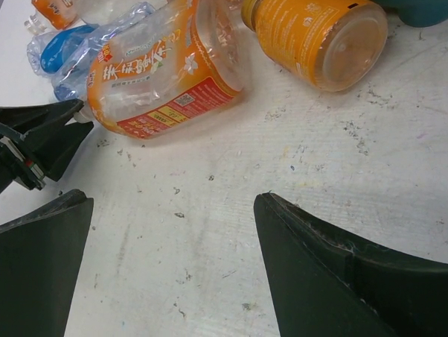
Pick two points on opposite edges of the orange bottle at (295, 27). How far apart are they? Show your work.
Physical span ~ 12.2 cm
Edge pixels: (241, 9), (378, 56)
Span in pixels = sqrt((378 - 241)**2 + (56 - 9)**2) = 145 px
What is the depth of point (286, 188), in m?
0.252
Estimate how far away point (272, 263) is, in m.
0.124
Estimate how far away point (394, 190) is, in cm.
21.3
